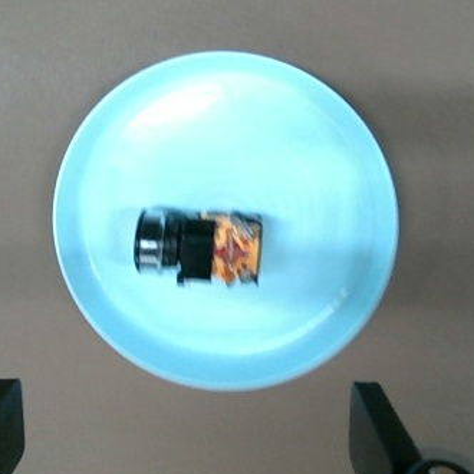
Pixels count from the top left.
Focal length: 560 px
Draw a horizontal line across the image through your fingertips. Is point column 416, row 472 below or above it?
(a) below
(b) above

(a)

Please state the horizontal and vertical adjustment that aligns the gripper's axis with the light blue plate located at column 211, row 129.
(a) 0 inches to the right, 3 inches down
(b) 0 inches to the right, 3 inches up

(b)

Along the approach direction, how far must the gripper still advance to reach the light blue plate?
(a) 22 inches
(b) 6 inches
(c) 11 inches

(b)

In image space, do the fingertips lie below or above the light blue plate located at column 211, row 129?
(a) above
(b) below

(b)

